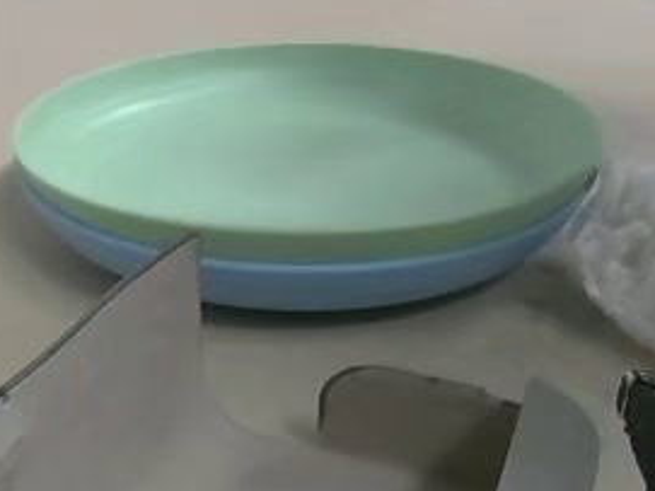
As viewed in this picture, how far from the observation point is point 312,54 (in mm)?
412

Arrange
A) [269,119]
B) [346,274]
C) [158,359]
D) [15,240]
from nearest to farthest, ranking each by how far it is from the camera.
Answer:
[158,359]
[346,274]
[15,240]
[269,119]

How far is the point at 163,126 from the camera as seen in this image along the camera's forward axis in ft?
1.245

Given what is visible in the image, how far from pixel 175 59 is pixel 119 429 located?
0.248 metres

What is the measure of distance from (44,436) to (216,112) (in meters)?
0.250

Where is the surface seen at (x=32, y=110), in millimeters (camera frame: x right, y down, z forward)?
(-107, -49, 342)

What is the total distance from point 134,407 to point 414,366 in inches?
3.52

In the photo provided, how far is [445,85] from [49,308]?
188 millimetres

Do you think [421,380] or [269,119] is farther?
[269,119]

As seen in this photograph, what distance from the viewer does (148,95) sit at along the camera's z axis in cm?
39.5

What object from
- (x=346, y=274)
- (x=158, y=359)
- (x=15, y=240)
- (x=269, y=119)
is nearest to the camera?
(x=158, y=359)

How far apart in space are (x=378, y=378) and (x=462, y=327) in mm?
71

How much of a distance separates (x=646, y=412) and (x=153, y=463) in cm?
12.7

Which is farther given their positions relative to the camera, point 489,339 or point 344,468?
point 489,339

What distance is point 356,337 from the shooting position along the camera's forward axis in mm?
265

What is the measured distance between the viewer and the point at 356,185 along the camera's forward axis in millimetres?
342

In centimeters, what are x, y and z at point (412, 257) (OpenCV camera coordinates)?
(2.2, 0.4, 25.4)

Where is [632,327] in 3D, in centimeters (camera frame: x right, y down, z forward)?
(7.8, 2.2, 25.6)

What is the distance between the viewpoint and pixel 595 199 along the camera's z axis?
0.926ft

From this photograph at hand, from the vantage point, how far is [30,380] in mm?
153

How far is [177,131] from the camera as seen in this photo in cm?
37.8

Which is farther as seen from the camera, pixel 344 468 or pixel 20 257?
pixel 20 257

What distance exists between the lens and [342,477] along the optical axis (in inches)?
8.36
